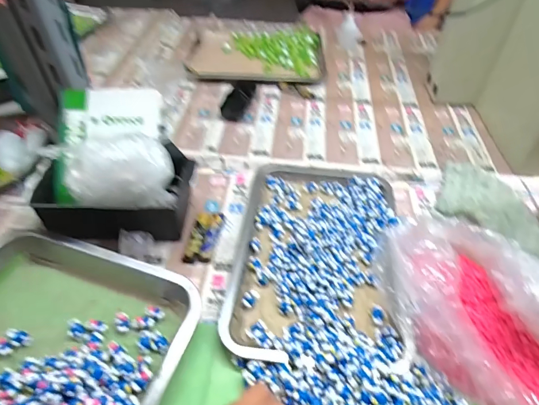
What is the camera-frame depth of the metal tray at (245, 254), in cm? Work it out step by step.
Edge pixels: (286, 164), (286, 363)
Real size across the line of sight: about 26.9 cm
Size in the image = 363 - 164 = 199 px
Focal length: about 370 px
Depth = focal length * real size / size in the image = 370 * 26.9 / 199 = 50.0 cm
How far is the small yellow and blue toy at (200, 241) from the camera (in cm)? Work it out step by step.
Edge pixels: (212, 212), (193, 263)
Real size across the line of sight: about 7.5 cm
Size in the image = sqrt((212 - 193)^2 + (263 - 212)^2) = 54 px
Depth = focal length * real size / size in the image = 370 * 7.5 / 54 = 51.4 cm
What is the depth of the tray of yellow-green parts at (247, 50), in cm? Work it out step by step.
Edge pixels: (186, 62), (324, 61)
Real size across the line of sight: about 33.0 cm
Size in the image = sqrt((324 - 186)^2 + (62 - 61)^2) = 138 px
Depth = focal length * real size / size in the image = 370 * 33.0 / 138 = 88.5 cm
